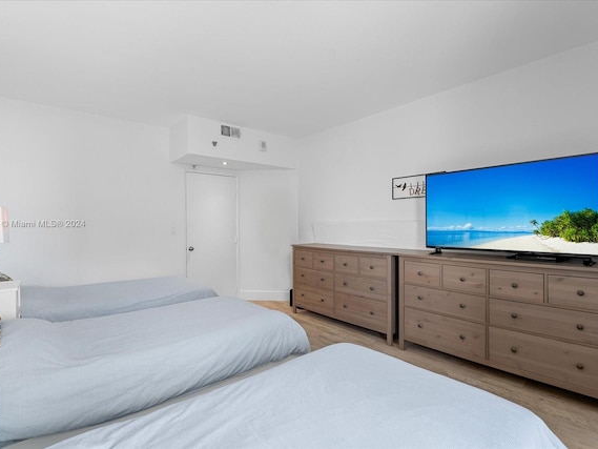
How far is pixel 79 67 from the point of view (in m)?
2.56

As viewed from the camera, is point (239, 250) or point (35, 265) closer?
point (35, 265)

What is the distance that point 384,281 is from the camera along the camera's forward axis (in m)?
3.27

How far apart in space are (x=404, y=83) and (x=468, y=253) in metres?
1.76

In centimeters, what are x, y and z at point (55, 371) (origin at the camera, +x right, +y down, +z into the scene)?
(-110, 66, 135)

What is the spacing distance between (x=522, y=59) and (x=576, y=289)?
1.89 m

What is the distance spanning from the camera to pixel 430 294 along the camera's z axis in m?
2.91

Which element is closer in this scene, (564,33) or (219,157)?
(564,33)

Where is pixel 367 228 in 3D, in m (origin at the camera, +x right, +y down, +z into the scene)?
(0.87, 0.06, 4.01)

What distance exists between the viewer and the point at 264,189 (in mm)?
5040

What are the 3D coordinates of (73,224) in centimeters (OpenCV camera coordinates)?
(-263, 0, 349)

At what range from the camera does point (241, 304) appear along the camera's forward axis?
2.45 metres

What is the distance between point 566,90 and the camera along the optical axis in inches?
101

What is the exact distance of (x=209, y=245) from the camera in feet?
15.3

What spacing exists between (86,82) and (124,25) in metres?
1.12

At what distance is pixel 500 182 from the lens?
8.73 feet

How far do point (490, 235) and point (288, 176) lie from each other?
3.10m

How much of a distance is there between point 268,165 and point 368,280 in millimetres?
2295

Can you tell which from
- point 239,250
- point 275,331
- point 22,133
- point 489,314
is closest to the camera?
point 275,331

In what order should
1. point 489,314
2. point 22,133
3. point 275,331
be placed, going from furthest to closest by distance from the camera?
1. point 22,133
2. point 489,314
3. point 275,331

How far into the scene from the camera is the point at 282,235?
16.6 ft

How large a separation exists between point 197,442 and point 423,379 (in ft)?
2.92
